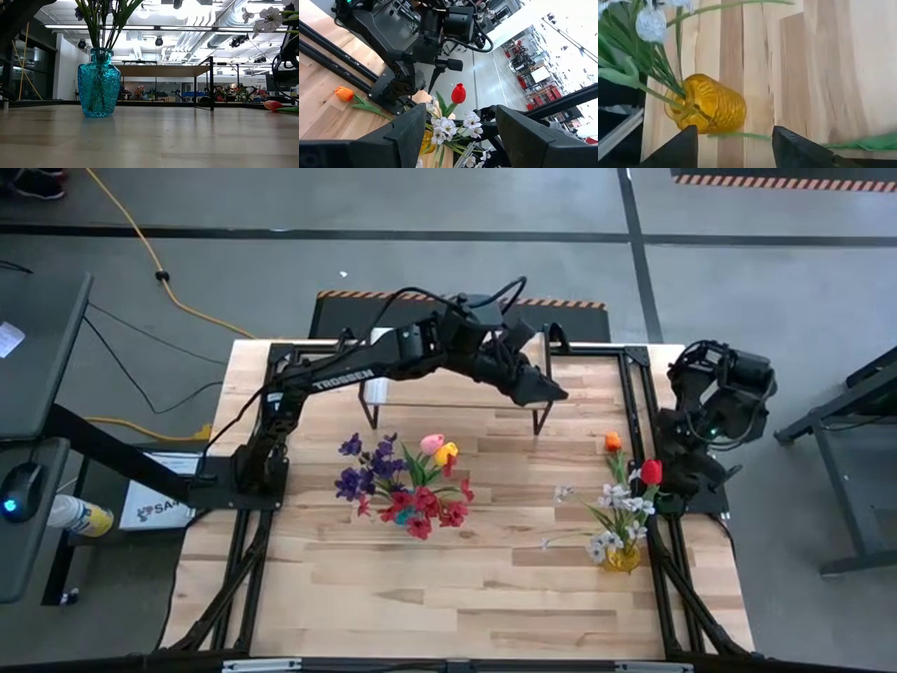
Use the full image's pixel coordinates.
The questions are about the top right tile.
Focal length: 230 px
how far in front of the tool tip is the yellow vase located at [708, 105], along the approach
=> About 14.3 cm.
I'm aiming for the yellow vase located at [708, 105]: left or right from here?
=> Left.
